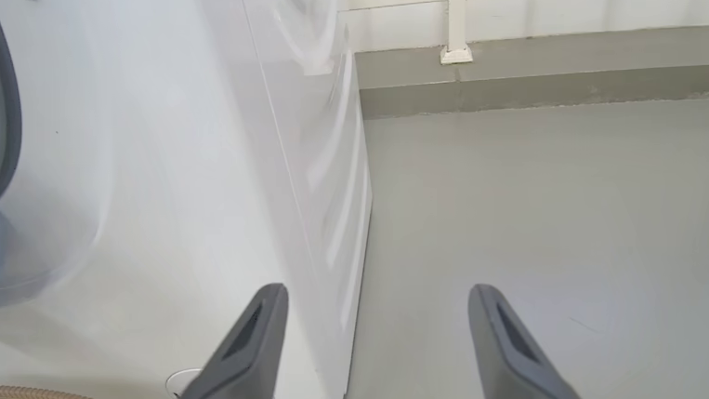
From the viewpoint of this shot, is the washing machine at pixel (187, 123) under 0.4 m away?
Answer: Yes.
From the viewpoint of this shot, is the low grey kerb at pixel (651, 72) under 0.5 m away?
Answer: No.
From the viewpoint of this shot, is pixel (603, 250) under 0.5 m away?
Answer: No.
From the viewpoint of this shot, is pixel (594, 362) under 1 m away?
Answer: Yes.
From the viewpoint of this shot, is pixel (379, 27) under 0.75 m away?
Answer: No.
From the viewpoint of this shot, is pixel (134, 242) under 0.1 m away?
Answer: No.
